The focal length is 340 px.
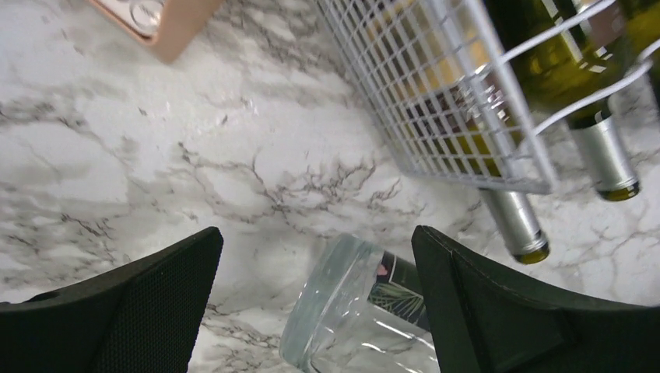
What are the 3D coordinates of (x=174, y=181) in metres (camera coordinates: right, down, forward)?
(-0.114, -0.007, 0.242)

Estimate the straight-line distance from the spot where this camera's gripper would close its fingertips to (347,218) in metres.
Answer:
0.12

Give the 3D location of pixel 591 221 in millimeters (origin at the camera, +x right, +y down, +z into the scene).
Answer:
(249, 30, 322)

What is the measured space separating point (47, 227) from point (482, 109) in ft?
0.92

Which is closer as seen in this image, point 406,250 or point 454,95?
point 454,95

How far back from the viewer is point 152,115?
23.5 cm

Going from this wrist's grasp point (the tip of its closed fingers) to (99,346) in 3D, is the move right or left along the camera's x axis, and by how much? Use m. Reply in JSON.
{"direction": "left", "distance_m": 0.042}

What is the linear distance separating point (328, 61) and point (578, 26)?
0.17m

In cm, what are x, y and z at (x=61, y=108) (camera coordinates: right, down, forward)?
(-18.2, -5.5, 22.3)

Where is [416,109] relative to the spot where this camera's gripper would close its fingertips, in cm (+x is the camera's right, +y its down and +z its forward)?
(5.6, -6.5, 4.5)

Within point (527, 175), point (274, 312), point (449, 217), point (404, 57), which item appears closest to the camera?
point (527, 175)

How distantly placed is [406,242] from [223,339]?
165 millimetres

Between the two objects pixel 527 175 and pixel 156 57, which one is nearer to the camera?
pixel 527 175

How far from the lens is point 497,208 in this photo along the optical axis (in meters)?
0.24

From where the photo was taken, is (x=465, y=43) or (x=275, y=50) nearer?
(x=465, y=43)

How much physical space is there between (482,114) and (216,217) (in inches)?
7.55

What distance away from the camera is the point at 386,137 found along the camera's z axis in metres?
0.26

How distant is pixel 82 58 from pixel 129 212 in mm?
108

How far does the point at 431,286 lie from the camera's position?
126mm

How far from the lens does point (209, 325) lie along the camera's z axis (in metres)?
0.26

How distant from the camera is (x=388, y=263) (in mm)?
197

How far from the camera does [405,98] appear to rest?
0.20 meters

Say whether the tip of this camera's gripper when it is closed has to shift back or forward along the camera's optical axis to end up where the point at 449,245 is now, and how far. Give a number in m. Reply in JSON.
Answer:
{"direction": "back", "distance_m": 0.034}

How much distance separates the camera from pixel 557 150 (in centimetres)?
30.7

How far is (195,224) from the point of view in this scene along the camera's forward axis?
248 mm

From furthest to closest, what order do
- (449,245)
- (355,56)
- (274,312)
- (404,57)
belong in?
(274,312) > (355,56) > (404,57) > (449,245)

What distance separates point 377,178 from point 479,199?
97mm
